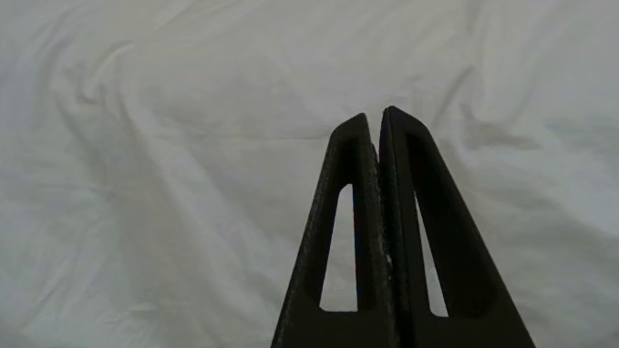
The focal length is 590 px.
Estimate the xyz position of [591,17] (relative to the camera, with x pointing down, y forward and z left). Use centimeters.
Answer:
(-12.8, 47.3, -23.1)

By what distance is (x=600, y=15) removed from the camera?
47.4 cm

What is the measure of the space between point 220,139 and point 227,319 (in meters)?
0.141

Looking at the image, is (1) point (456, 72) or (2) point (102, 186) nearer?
(1) point (456, 72)

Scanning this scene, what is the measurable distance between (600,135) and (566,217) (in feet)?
0.221

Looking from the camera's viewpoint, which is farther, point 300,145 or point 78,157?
point 78,157

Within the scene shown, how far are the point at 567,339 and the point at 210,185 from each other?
0.293 meters

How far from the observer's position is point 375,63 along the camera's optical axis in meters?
0.462

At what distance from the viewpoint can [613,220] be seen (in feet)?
1.381

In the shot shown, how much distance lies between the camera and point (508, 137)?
0.437 meters

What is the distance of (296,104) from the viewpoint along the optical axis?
46.1 centimetres

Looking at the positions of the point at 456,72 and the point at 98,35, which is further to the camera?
the point at 98,35

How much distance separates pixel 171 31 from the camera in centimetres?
51.6

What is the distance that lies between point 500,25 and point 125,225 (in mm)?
349

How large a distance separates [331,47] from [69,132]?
0.229 metres

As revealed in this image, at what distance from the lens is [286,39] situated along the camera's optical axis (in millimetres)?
487

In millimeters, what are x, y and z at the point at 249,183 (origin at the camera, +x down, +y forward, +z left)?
(7, 464, 46)

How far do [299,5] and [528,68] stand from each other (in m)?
0.201

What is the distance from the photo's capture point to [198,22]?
0.523m

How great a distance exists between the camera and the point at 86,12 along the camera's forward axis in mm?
542

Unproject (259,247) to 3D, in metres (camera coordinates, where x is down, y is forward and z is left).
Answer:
(0.057, 0.464, 0.038)
